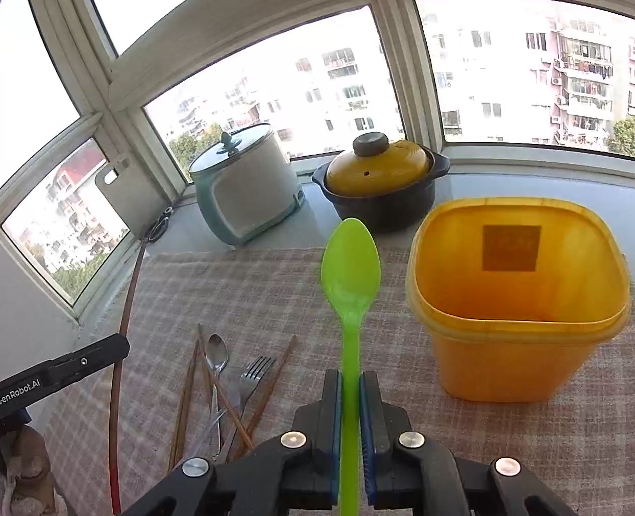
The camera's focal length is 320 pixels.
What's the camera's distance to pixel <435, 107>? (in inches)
18.8 inches
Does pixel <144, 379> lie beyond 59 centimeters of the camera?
no
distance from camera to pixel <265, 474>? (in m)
0.061 meters
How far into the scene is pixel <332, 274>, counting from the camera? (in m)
0.131 meters
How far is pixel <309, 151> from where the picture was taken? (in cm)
66.4 centimeters
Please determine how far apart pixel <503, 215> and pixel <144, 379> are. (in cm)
49.5 centimeters
